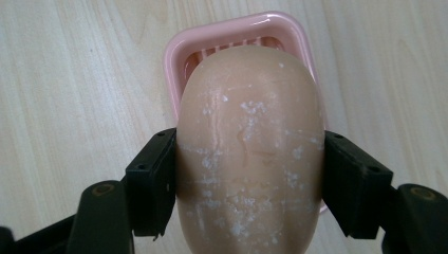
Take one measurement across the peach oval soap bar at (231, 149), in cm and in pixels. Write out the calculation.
True size ≈ 5.2 cm
Edge pixels: (176, 149), (322, 149)
Apparent size = 322 - 176 = 146 px
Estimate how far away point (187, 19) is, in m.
0.157
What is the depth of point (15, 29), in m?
0.154
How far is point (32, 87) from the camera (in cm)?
15.5
